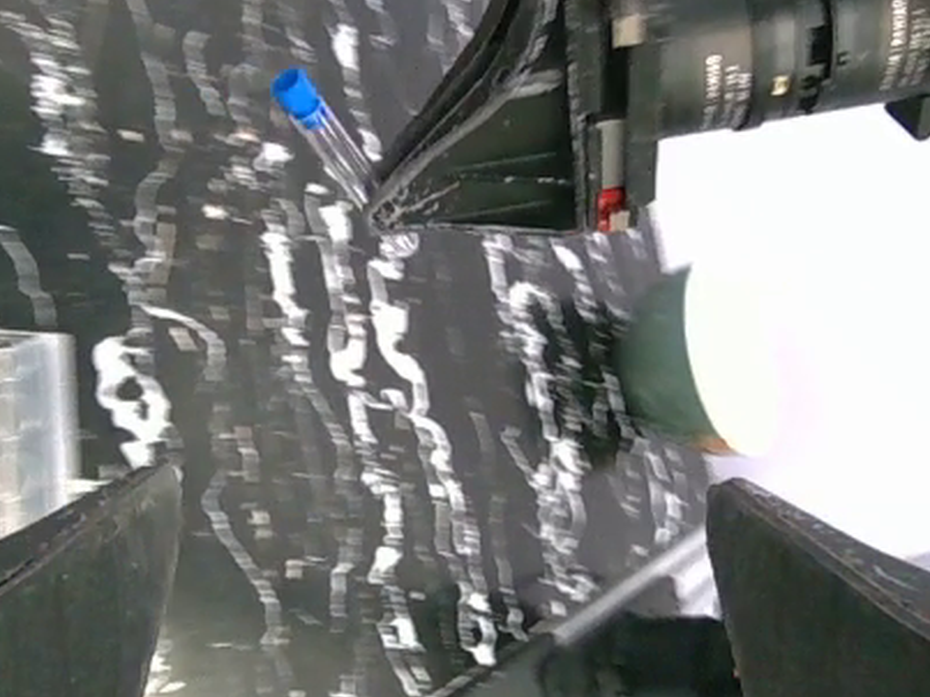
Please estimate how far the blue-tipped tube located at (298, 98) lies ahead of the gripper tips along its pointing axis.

Approx. 0.180 m.

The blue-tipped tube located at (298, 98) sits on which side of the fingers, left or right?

Left.

